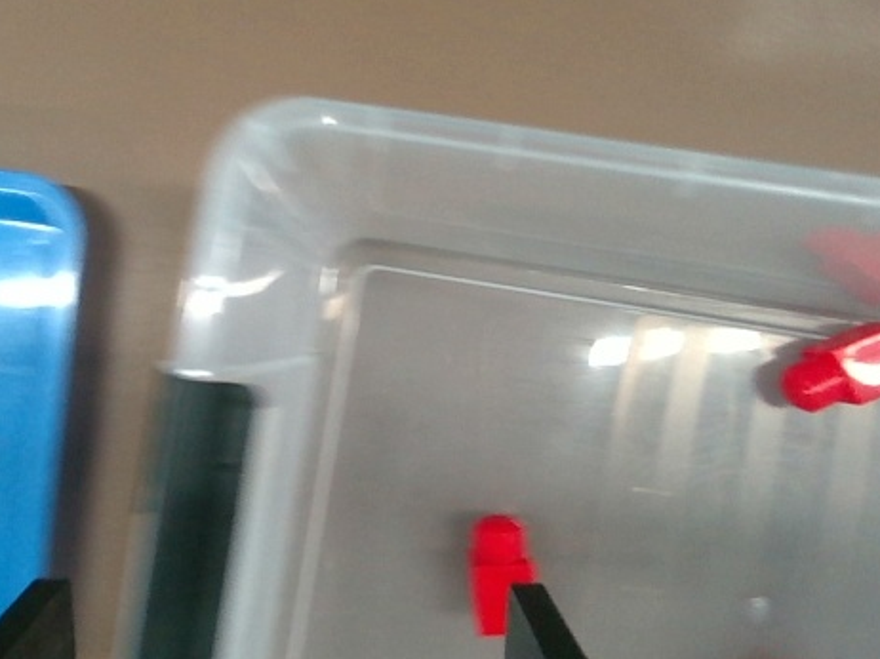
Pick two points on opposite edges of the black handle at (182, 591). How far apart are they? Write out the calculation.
Real size ~ 2.6 cm
Endpoints: (148, 585), (221, 598)
Apparent size = sqrt((221 - 148)**2 + (598 - 585)**2) = 74 px
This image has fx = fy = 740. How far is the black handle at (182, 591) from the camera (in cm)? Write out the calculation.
Depth = focal length * real size / apparent size = 740 * 2.6 / 74 = 26.0 cm
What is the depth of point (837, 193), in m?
0.23
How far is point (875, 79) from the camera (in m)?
0.39
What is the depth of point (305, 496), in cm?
42.2
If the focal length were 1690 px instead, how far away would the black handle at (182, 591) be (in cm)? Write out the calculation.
Depth = focal length * real size / apparent size = 1690 * 2.6 / 74 = 59.4 cm
